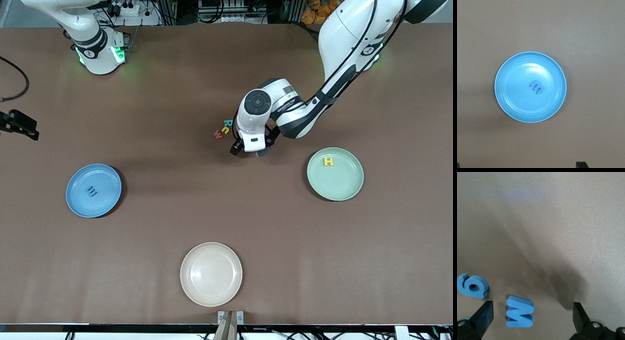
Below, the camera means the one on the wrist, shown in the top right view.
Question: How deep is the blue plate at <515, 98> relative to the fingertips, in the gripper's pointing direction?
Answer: 40.2 centimetres

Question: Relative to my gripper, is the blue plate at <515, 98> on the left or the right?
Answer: left

